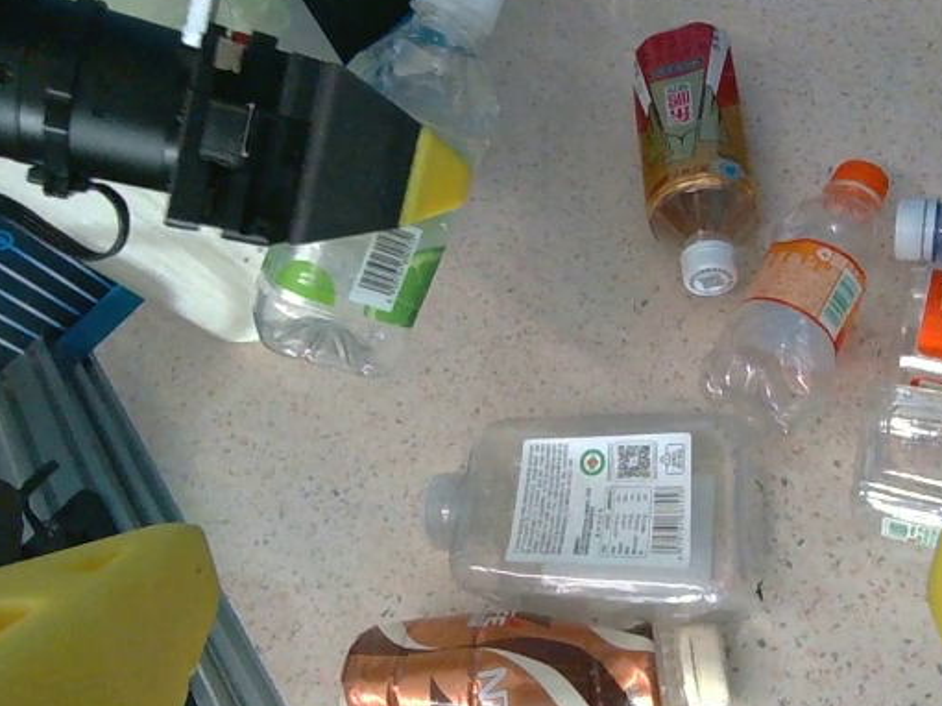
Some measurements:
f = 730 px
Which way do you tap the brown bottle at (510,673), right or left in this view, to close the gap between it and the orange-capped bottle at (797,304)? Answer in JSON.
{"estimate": "right"}
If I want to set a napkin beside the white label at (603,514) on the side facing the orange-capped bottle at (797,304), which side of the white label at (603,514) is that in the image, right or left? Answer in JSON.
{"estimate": "right"}
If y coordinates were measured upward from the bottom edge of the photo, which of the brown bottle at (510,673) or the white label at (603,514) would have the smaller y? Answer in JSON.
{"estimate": "the brown bottle"}
